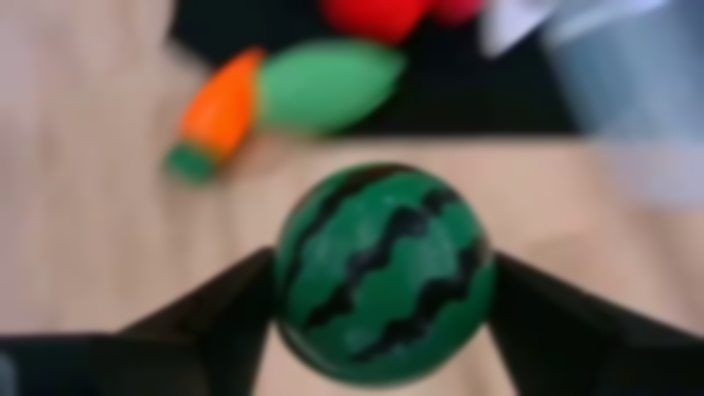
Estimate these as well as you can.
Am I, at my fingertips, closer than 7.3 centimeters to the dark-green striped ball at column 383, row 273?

Yes.

